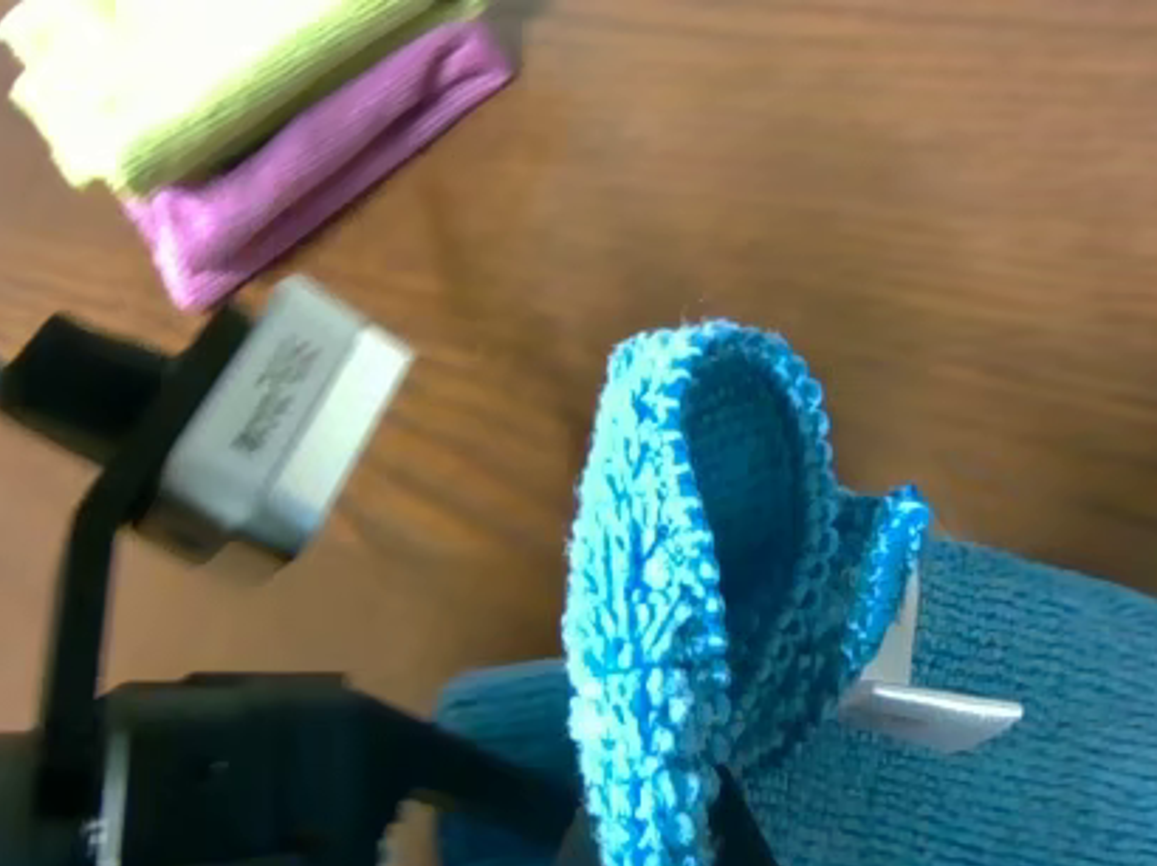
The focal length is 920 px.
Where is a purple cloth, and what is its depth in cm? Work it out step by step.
Position in the image: (221, 224)
Edge pixels: (157, 260), (506, 63)
Size in pixels = sqrt((506 - 157)^2 + (260 - 63)^2) = 401 px
Real size: about 14.9 cm
Depth = focal length * real size / size in pixels = 920 * 14.9 / 401 = 34.2 cm
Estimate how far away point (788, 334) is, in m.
0.240
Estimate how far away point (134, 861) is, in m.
0.097
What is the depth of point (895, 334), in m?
0.227
